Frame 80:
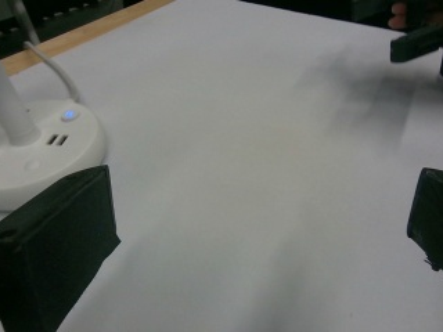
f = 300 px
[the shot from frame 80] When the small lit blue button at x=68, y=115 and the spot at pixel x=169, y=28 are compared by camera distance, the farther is the spot at pixel x=169, y=28.
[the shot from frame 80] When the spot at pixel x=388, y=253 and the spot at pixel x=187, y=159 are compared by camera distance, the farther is the spot at pixel x=187, y=159.
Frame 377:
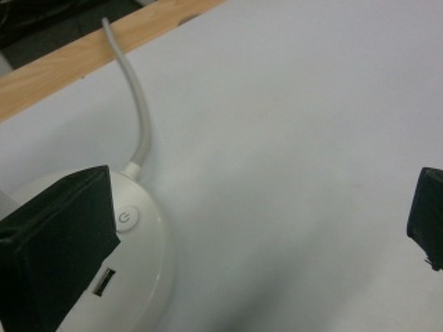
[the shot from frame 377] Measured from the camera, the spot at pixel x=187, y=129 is 24 cm away.
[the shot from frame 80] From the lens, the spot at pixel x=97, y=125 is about 27 cm away.
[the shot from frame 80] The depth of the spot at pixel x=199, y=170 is 27 cm.
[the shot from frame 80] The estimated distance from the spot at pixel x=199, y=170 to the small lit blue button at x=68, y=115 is 13 cm.
